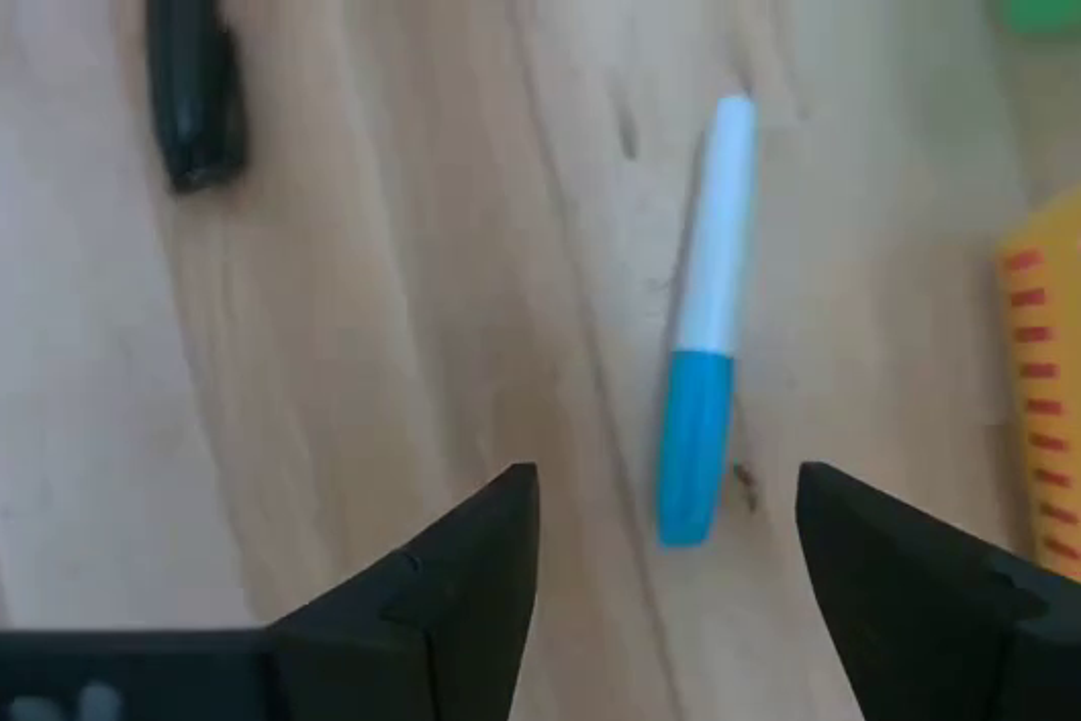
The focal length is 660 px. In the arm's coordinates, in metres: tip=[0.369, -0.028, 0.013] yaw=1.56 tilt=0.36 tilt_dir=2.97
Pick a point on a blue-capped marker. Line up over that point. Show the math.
Blue-capped marker: pixel (699, 391)
Going straight down, the gripper lands at: (657, 470)
Gap right in the picture ≈ 0.008 m
Gap up in the picture ≈ 0.015 m
Picture right, in the arm's axes = (cos(yaw), sin(yaw)) = (cos(1.56), sin(1.56)) = (0.011, 1.000)
Picture up, in the arm's axes = (-sin(yaw), cos(yaw)) = (-1.000, 0.011)
Move = gap right × picture right + gap up × picture up = 0.008 × (0.011, 1.000) + 0.015 × (-1.000, 0.011) = (-0.015, 0.008) m
Goal = tip + move = (0.369, -0.028) + (-0.015, 0.008) = (0.354, -0.020) m
Length of the move = √((-0.015)² + 0.008²) = 0.017 m
Lined up before the move (within 0.02 m)? 0.017 < 0.02, so yes
